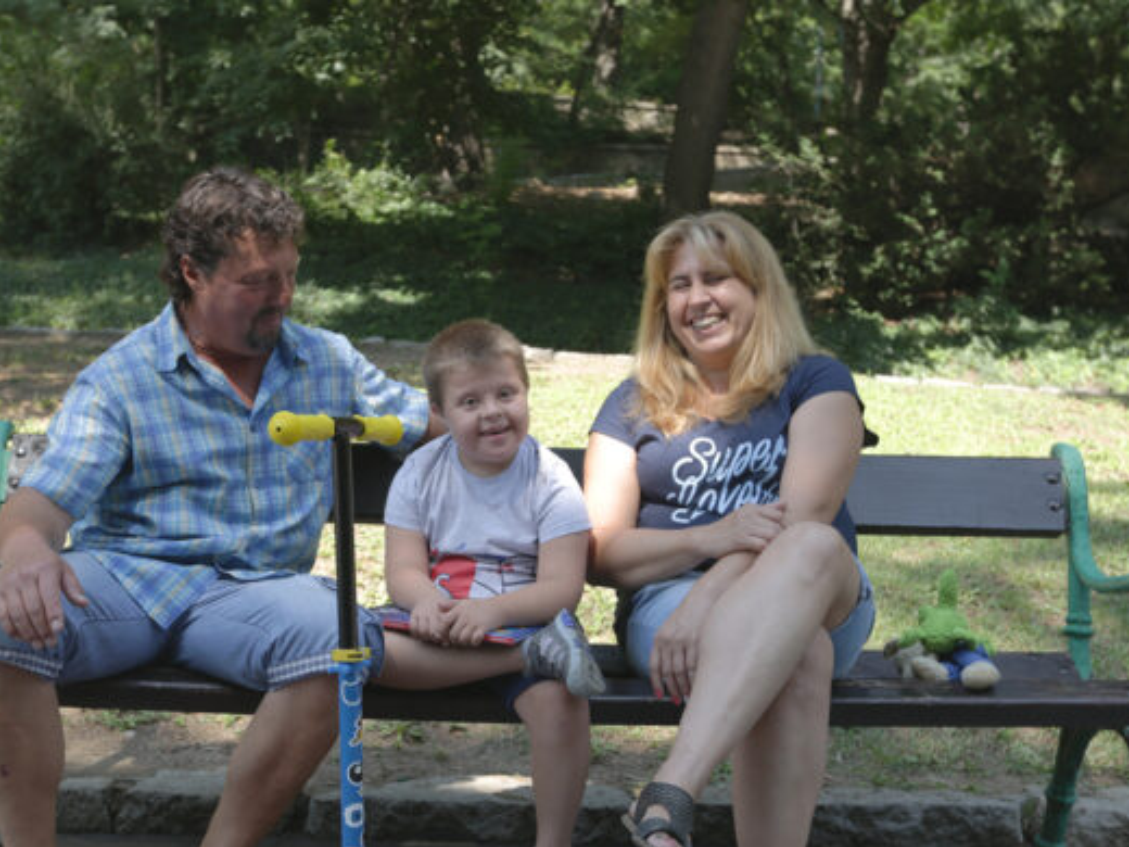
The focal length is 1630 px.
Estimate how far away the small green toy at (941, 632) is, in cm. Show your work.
Endpoints: (938, 579), (991, 689)
Physical size ≈ 26.9 cm
Apparent size = √((991 - 938)² + (689 - 579)²) = 122 px
Depth = focal length · physical size / apparent size = 1630 · 26.9 / 122 = 359.4 cm
